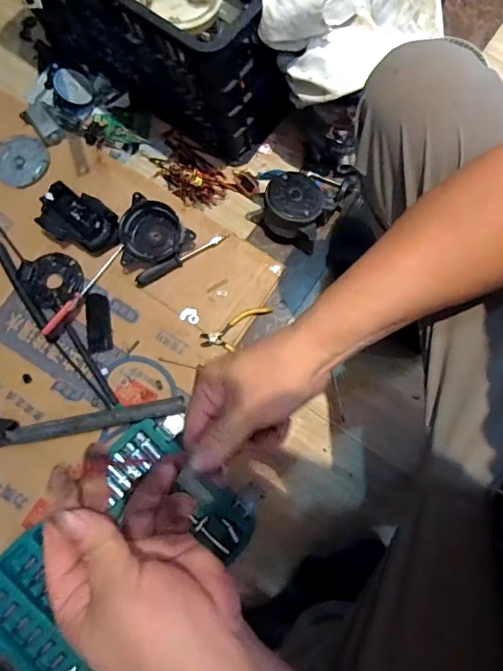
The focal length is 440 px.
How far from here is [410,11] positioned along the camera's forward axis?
2.671 ft

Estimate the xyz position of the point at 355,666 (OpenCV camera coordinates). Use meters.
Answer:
(0.084, 0.245, 0.341)

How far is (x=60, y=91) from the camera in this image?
2.753ft

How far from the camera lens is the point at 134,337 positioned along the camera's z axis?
78.8cm

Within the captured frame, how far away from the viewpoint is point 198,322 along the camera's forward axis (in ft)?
2.546

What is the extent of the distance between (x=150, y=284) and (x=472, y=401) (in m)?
0.575

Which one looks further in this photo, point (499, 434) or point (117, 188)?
point (117, 188)

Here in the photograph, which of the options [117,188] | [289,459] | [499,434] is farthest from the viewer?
[117,188]

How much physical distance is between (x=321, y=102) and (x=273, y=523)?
2.156 feet

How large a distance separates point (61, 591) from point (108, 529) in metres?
0.041

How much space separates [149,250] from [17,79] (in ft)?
1.552

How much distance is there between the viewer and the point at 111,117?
870mm

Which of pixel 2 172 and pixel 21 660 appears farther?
pixel 2 172

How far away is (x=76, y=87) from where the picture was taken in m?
0.847

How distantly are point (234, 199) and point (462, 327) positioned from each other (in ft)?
1.835

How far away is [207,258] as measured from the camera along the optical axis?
31.05 inches

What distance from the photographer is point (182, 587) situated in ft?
0.854

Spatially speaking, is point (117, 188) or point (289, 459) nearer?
point (289, 459)

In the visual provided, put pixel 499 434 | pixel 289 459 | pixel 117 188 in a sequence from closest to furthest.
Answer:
pixel 499 434, pixel 289 459, pixel 117 188

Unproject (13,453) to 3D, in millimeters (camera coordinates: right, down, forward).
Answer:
(-358, 178, 789)

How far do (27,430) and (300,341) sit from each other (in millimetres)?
603

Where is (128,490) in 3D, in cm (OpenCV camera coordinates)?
(-17.2, 22.9, 73.5)

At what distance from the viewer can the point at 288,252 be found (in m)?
0.792
